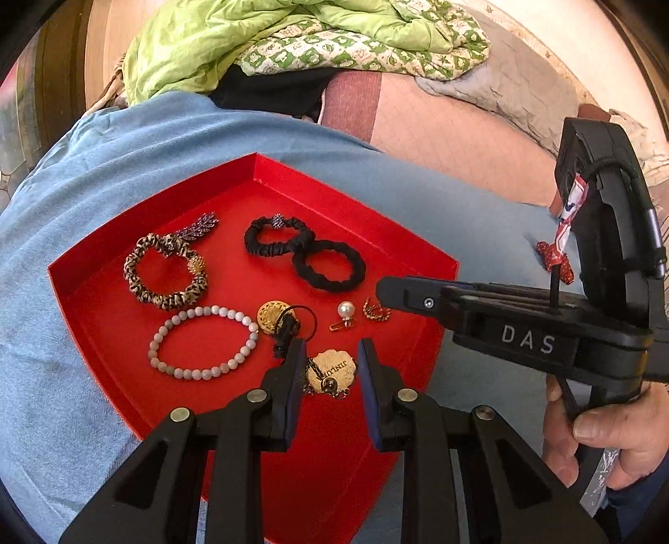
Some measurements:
Along the camera's viewing axis, the gold tag pendant at <332, 370> is 11.3cm out.
Looking at the point at <439, 128> and the blue cloth at <460, 209>, the one further back is the point at <439, 128>.
Seen from the camera, the pearl earring at <344, 312> lies at a depth of 17.5cm.
The segment joining the leopard scrunchie at <165, 272> and the pearl earring at <344, 312> has a length of 13.4cm.
Along the camera's viewing axis, the small gold earring at <374, 311> is 19.0cm out.
From where the picture was taken, the pink bed cover at <452, 129> is about 45.6cm away.
In the real scene, the small gold earring at <374, 311> and the point at <230, 170> are separated by 19.5cm, point to point.
As the crow flies, the pink bed cover at <452, 129> to the point at <532, 331> is 56.8cm.
